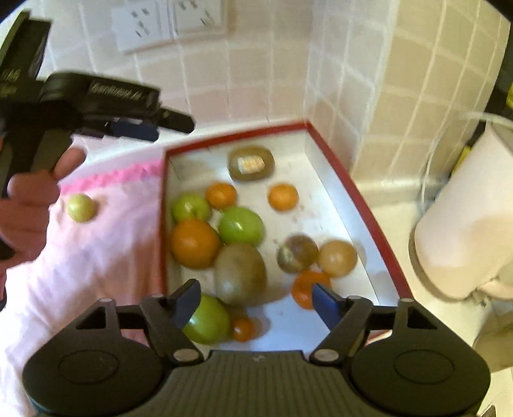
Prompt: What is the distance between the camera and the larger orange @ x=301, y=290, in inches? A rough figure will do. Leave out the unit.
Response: 9

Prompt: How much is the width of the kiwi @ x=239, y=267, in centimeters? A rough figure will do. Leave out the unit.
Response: 5

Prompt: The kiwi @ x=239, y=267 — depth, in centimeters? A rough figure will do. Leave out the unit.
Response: 23

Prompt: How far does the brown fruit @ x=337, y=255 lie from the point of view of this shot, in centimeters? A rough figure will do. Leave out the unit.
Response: 25

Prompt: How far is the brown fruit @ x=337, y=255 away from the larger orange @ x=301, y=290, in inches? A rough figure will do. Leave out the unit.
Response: 2

